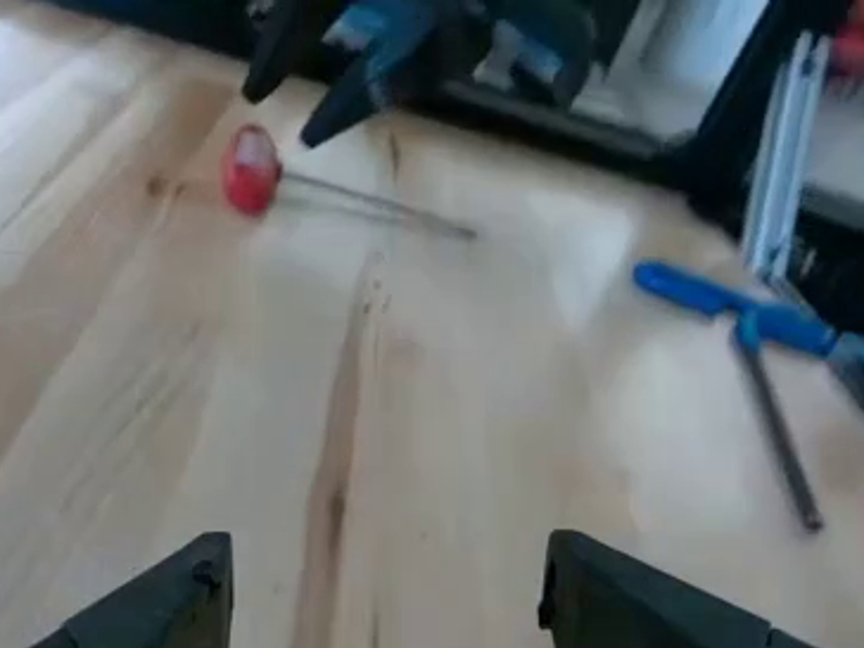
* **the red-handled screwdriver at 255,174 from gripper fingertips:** 26.2 centimeters
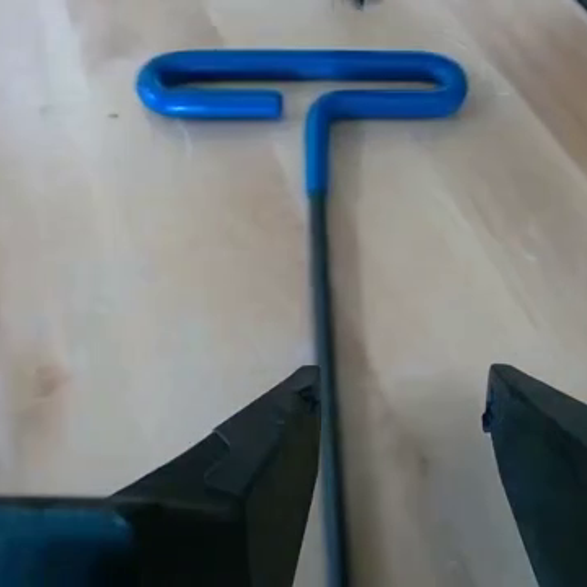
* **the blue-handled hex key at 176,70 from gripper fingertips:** 12.9 centimeters
